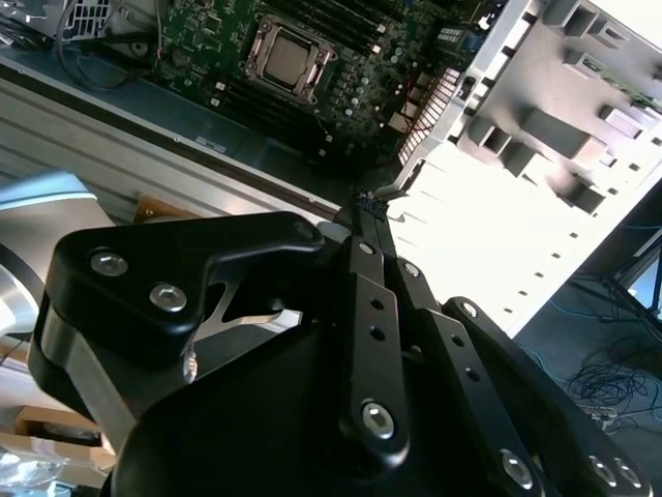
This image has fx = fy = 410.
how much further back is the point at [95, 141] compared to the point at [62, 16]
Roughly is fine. Approximately 17 cm
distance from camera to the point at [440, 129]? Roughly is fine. Approximately 37 cm
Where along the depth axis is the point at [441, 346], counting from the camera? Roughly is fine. Approximately 9 cm
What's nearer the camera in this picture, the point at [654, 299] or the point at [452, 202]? The point at [452, 202]
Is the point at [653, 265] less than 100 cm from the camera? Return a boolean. False
